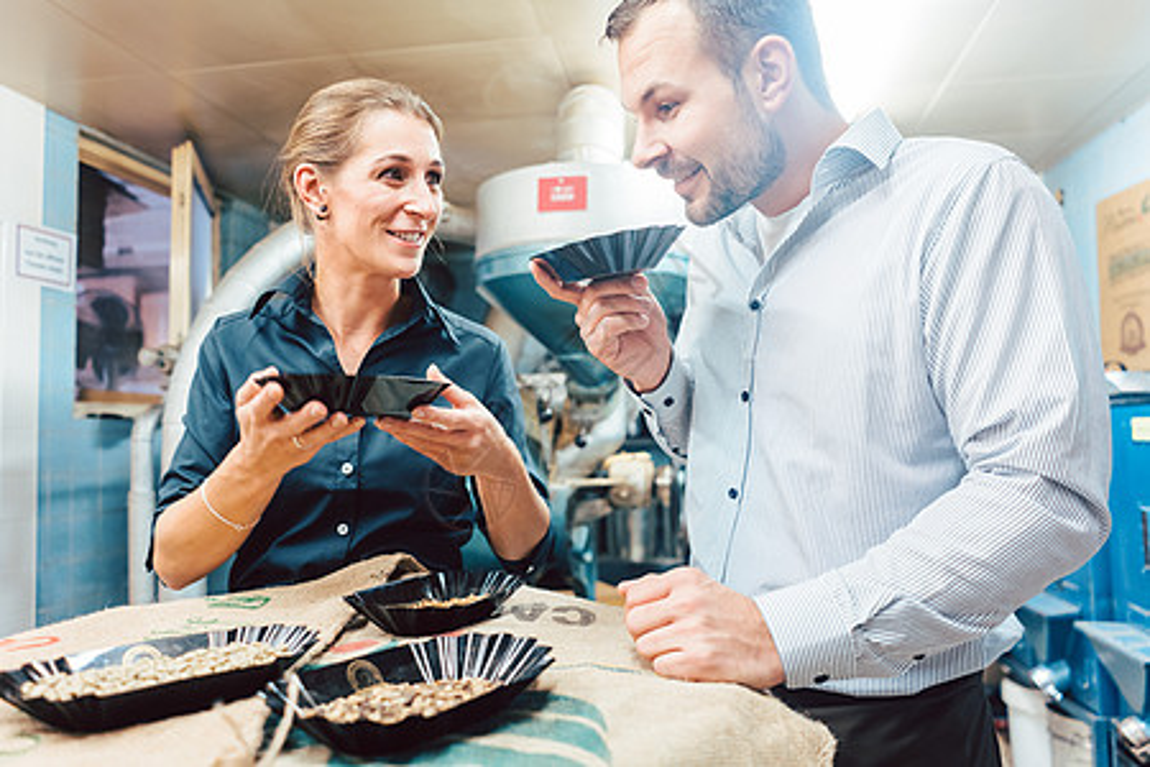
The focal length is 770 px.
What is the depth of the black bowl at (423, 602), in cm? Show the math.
Edge pixels: (354, 609), (522, 583)
Actual size: about 20.3 cm
Apparent size = sqrt((522 - 354)^2 + (609 - 583)^2) = 170 px
Distance from the camera = focal length * actual size / apparent size = 770 * 20.3 / 170 = 91.9 cm
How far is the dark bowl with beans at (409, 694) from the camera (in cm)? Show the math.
Edge pixels: (297, 725), (553, 656)
Actual size: about 22.2 cm
Apparent size = sqrt((553 - 297)^2 + (725 - 656)^2) = 265 px
Distance from the camera = focal length * actual size / apparent size = 770 * 22.2 / 265 = 64.5 cm
